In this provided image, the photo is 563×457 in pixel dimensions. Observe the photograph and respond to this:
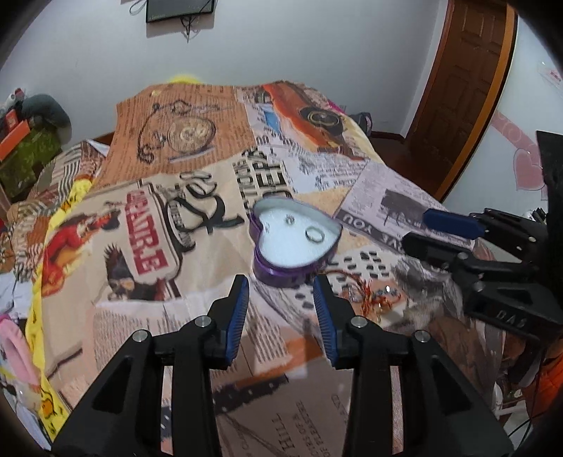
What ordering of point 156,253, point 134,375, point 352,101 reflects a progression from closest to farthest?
1. point 134,375
2. point 156,253
3. point 352,101

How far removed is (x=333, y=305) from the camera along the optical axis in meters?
0.092

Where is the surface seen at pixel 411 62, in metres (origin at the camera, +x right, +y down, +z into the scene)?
(1.159, -1.477, 1.254)

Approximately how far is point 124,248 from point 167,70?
1.334 meters

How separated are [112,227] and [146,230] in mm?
58

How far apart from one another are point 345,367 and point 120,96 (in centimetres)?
162.0

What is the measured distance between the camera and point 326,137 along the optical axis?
628 millimetres

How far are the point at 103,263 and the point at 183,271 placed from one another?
105 mm

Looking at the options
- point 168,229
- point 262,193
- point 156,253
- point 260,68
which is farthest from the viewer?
point 260,68

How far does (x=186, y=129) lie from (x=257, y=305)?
1.635 feet

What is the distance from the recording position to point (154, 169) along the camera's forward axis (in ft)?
1.340

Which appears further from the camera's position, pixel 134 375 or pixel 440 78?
pixel 440 78

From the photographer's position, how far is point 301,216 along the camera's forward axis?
0.243 meters

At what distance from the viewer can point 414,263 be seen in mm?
235

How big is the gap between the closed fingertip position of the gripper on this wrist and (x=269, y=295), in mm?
69

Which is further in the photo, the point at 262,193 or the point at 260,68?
the point at 260,68

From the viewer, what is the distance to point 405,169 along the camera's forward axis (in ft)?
5.350

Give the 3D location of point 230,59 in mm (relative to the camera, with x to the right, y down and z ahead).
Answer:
(-325, -1050, 1029)

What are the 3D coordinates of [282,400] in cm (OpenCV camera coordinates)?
(0.0, 13.0, 12.4)

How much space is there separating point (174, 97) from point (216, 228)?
51.0cm

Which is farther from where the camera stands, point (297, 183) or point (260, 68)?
point (260, 68)

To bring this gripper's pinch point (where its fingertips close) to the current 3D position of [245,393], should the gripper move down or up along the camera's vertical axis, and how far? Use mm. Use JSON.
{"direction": "down", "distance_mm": 90}

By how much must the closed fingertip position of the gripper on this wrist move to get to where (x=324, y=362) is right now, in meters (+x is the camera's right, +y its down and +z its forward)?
(0.034, 0.075, 0.017)

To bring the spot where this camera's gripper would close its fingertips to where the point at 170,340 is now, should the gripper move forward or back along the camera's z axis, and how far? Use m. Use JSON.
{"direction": "back", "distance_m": 0.062}

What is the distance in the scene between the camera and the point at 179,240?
244 mm

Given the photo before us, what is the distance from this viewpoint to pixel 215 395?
0.122 metres

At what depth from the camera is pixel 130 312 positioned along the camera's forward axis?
0.157 m
